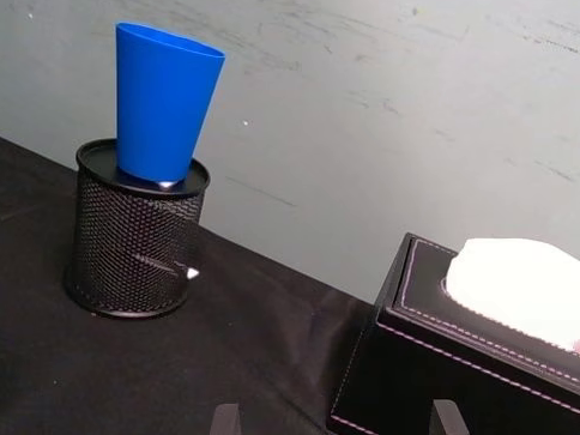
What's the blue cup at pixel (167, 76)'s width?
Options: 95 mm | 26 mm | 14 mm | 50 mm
50 mm
